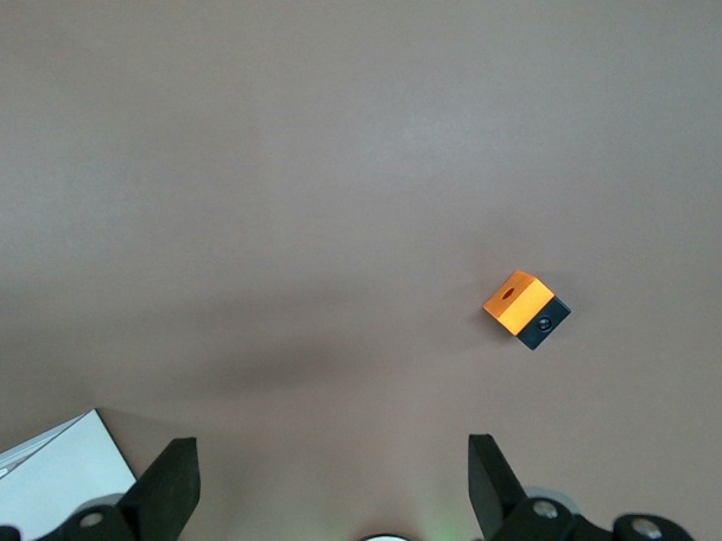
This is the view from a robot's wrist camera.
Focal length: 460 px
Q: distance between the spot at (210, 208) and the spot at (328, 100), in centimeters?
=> ~21.6 centimeters
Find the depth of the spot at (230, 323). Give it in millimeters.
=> ~655 millimeters
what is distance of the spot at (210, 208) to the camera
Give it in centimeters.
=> ~63.1 centimeters
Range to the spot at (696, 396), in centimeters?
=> ~66.7 centimeters
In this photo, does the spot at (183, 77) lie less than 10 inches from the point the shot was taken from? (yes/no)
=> No
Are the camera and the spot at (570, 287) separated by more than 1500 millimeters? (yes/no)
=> No
